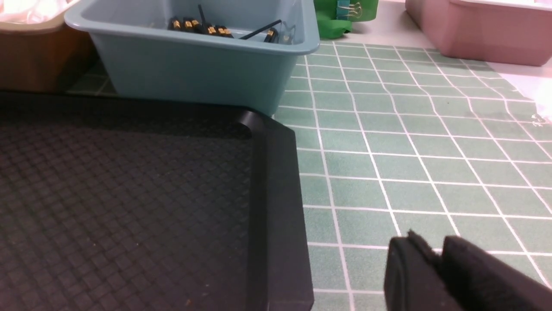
* **distance from camera to the spot at (31, 15):** 16.7 inches
* **line length the spot at (20, 269) to the spot at (331, 207):** 8.5 inches
* **the spot at (20, 269) depth estimate:** 9.5 inches
* **distance camera to the spot at (547, 163):** 15.1 inches
* **camera-to-spot at (19, 62) distance:** 13.8 inches
* **sensor-to-spot at (331, 207) distance:** 12.3 inches
